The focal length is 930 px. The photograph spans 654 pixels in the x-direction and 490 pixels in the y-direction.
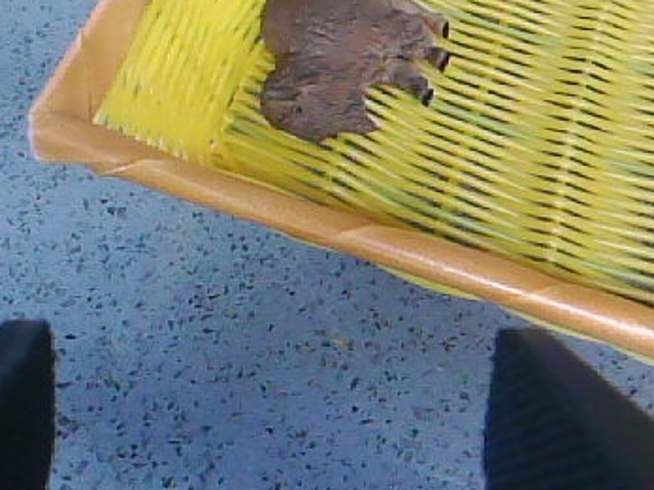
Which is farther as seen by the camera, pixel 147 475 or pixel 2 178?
pixel 2 178

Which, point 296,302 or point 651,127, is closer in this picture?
point 296,302

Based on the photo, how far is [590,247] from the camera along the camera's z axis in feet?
0.958

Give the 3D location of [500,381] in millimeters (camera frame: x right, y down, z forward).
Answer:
(21, 16, 115)

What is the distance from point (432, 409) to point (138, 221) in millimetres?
108

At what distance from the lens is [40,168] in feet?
0.991

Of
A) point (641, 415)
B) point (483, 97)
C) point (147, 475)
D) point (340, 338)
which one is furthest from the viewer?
point (483, 97)

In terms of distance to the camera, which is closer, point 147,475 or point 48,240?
point 147,475

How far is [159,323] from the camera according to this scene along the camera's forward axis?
284mm

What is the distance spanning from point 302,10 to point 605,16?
0.118m

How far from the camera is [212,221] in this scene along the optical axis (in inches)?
11.81

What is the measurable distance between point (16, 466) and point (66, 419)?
0.175 metres

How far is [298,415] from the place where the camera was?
0.276 m

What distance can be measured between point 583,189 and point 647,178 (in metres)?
0.022

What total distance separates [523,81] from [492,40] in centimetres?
2.0

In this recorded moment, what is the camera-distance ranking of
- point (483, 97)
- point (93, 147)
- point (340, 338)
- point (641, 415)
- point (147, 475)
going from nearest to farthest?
point (641, 415) → point (93, 147) → point (147, 475) → point (340, 338) → point (483, 97)

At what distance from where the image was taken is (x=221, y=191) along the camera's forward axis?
22.2 cm

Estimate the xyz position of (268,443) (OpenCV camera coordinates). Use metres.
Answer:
(-0.017, 0.057, 0.272)

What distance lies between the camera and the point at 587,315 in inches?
8.29

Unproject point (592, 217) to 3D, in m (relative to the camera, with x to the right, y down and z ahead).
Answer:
(0.083, -0.009, 0.297)

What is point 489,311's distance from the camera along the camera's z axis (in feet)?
0.962

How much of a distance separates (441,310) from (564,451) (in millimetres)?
197

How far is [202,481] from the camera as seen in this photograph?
266mm
